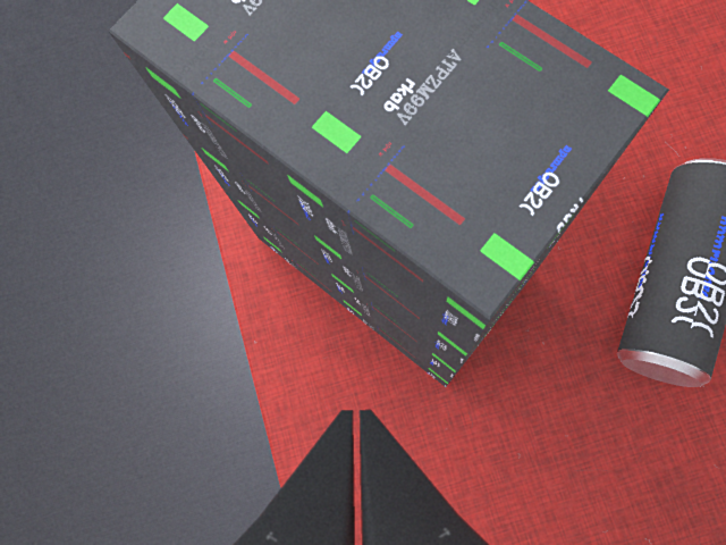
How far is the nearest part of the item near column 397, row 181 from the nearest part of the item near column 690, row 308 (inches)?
2.4 inches.
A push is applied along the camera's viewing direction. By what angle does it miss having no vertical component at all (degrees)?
75 degrees.
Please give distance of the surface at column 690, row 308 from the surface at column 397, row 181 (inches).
10.0 inches.
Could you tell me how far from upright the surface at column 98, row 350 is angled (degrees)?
90 degrees.
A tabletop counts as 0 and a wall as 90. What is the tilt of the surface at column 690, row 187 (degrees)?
45 degrees.
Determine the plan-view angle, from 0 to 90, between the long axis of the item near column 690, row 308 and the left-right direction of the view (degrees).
69 degrees.
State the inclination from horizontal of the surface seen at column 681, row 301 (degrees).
17 degrees.
